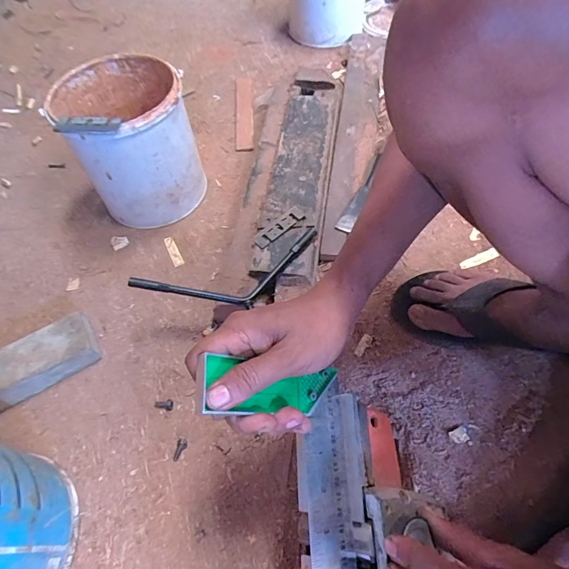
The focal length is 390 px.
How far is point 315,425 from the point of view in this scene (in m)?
0.300

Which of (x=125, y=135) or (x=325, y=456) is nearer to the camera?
(x=325, y=456)

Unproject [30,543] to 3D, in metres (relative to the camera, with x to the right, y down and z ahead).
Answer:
(-0.222, 0.227, 0.341)

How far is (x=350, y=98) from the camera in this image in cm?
78.1

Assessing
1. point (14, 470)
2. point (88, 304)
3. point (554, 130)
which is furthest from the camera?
point (88, 304)

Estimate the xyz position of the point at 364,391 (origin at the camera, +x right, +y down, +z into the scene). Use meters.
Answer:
(0.098, 0.131, 0.483)

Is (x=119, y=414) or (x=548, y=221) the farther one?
(x=119, y=414)

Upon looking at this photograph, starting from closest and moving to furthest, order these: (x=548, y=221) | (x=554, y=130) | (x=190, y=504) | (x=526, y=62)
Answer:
1. (x=526, y=62)
2. (x=554, y=130)
3. (x=548, y=221)
4. (x=190, y=504)

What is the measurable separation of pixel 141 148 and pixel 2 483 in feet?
1.316

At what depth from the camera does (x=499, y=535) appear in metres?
0.396

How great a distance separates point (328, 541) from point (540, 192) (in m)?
0.256

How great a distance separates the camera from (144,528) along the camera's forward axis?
41.2 centimetres

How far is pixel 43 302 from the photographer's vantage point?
57.9cm

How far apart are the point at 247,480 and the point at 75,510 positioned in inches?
7.36

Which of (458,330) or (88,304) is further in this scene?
(88,304)

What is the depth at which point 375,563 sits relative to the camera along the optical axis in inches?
10.56

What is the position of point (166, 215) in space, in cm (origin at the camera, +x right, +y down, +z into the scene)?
(-19.2, -11.1, 63.6)

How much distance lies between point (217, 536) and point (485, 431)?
0.316 m

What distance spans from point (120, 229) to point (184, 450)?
379 millimetres

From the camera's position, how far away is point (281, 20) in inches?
40.98

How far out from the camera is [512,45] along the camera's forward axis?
155mm

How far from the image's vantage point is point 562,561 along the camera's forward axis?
343mm

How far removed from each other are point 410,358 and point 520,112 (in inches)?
14.61
